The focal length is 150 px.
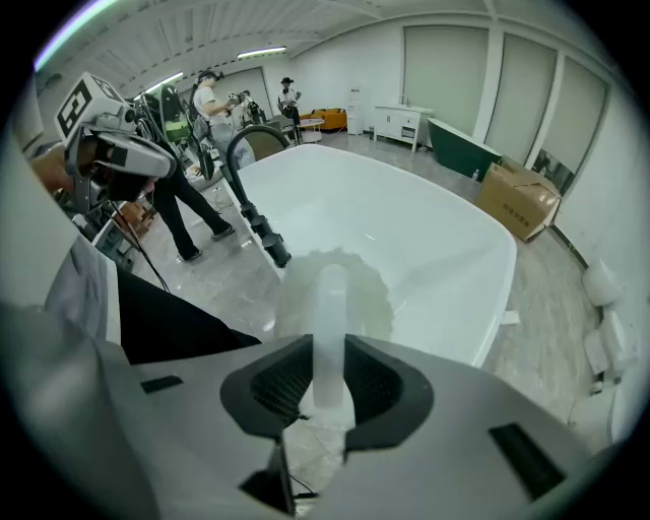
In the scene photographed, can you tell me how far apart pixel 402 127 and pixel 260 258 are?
3.257 meters

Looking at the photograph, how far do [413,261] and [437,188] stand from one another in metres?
0.404

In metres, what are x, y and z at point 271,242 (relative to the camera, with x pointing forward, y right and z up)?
(0.326, -0.124, 0.038)

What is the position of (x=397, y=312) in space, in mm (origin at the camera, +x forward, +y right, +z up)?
(695, 344, -260)

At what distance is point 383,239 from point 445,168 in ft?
7.542

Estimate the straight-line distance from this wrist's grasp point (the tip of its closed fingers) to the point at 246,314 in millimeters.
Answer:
988

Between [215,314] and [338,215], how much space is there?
3.773ft

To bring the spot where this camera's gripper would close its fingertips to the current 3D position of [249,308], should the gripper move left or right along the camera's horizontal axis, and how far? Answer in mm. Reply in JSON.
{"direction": "left", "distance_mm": 507}

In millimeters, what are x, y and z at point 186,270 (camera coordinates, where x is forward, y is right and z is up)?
(1150, -1343, -105)

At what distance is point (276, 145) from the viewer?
1678 mm

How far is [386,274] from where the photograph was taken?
0.844 m

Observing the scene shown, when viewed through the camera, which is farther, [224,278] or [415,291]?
[224,278]

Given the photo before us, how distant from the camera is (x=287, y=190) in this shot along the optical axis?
115.6 centimetres

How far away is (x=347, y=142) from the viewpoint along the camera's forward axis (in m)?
2.912

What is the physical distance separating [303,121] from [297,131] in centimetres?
52.6

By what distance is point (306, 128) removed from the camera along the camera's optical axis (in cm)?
315.7

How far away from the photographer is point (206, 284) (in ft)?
3.427

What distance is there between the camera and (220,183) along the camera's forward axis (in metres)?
2.180

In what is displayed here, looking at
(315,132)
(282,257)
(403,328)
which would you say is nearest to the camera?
(282,257)

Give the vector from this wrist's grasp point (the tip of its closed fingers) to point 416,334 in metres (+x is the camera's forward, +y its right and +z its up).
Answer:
(0.442, 0.379, -0.260)

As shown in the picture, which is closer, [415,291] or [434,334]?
[434,334]

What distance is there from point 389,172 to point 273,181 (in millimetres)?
832

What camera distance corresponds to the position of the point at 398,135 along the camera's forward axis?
231.6 centimetres

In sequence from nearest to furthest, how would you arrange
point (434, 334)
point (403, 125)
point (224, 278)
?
1. point (434, 334)
2. point (224, 278)
3. point (403, 125)

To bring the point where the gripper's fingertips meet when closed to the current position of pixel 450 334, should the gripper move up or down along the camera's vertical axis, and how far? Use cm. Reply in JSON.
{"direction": "down", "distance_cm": 18.6}

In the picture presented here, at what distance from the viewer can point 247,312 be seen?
90.0cm

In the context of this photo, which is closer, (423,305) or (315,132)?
(423,305)
